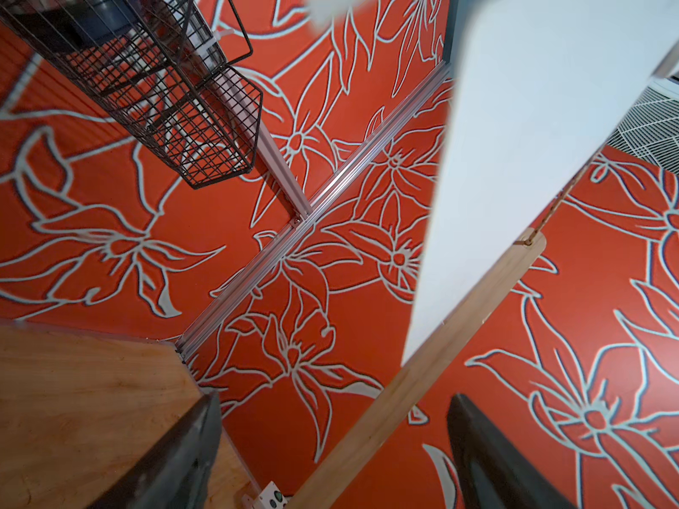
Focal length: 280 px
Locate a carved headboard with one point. No carved headboard in view, so I can't say.
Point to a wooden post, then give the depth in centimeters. (430, 361), 26.6cm
